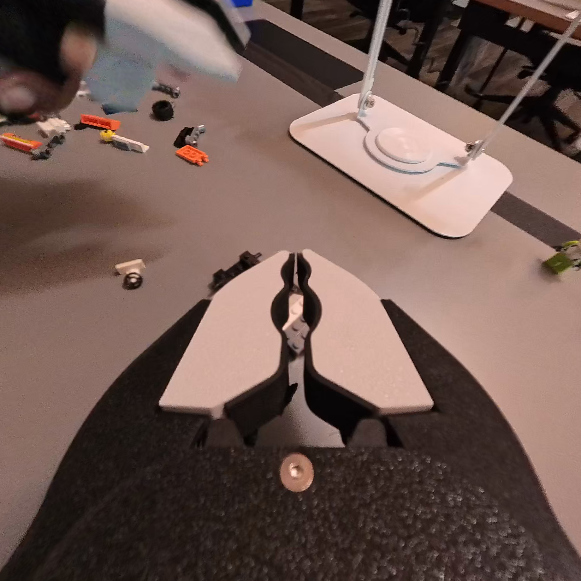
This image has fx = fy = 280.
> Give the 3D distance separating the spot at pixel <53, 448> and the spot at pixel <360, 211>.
distance from the spot at pixel <53, 448> to the spot at pixel <360, 211> is roughly 26.4 centimeters
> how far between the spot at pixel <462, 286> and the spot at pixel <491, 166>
The direct distance between the spot at pixel <462, 286> and the spot at pixel <491, 166> works out to 18.7 centimeters.
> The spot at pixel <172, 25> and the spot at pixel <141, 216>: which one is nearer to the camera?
Looking at the spot at pixel <172, 25> and the spot at pixel <141, 216>, the camera sits closer to the spot at pixel <172, 25>.
